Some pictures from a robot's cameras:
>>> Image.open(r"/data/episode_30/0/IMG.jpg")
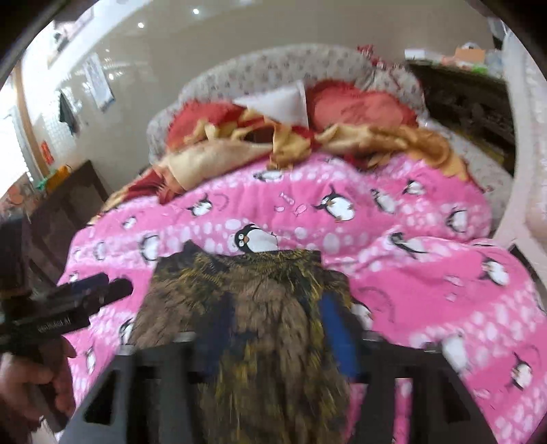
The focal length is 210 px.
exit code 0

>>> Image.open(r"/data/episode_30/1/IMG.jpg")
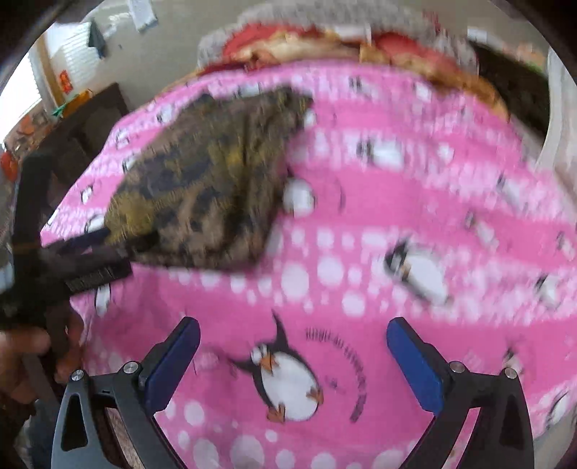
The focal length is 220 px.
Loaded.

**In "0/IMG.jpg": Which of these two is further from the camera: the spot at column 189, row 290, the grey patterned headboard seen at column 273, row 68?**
the grey patterned headboard seen at column 273, row 68

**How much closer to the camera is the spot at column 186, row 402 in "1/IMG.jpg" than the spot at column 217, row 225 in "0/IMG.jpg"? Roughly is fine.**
13 cm

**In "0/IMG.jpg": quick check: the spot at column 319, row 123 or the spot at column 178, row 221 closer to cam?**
the spot at column 178, row 221

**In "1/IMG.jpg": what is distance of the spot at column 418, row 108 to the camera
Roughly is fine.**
about 25 cm

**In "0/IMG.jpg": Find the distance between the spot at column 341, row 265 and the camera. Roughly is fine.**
about 23 cm

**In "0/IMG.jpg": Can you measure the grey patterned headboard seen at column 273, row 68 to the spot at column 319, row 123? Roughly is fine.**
about 32 cm

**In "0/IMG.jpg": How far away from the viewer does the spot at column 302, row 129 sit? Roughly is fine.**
about 36 cm

